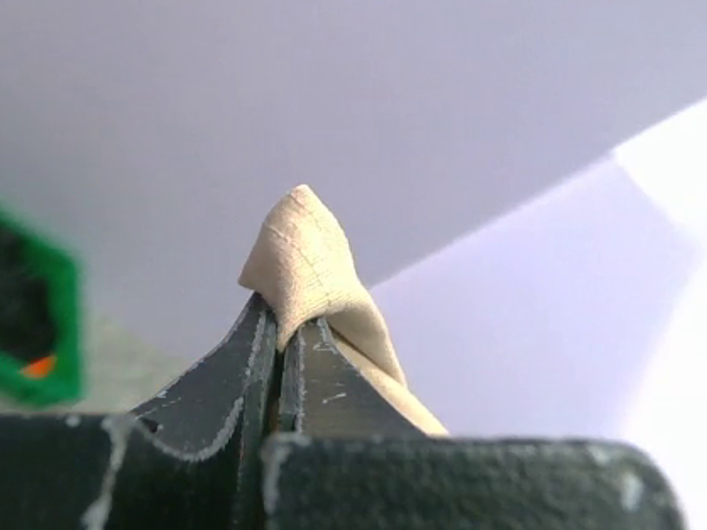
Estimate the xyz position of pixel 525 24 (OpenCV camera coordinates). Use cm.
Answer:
(23.5, -32.9, 90.0)

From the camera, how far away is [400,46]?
34.21 inches

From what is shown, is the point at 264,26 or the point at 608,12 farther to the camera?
the point at 608,12

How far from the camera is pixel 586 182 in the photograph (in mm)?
1191

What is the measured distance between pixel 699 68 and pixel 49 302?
3.494 feet

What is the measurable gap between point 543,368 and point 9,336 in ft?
2.543

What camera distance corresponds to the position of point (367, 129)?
96.0 centimetres

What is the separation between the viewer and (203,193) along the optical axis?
3.155ft

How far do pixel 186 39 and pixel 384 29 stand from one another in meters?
0.253

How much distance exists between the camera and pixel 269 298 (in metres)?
0.135

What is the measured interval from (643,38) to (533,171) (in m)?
0.266

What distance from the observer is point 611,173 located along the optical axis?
118.1cm

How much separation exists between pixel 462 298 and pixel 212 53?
0.611m

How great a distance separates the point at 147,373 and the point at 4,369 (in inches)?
15.47

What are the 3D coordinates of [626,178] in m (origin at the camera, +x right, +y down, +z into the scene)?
(0.473, -0.151, 1.166)

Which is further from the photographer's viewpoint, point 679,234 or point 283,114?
point 679,234

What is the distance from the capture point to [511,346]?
3.593ft

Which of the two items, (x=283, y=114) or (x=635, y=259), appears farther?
(x=635, y=259)

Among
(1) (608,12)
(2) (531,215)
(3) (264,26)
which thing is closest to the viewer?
(3) (264,26)

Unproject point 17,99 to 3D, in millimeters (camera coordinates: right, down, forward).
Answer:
(-403, -199, 761)

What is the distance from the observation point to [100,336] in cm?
106.1

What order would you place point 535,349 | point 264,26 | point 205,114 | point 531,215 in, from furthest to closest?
point 531,215
point 535,349
point 205,114
point 264,26

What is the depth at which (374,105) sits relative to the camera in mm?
931
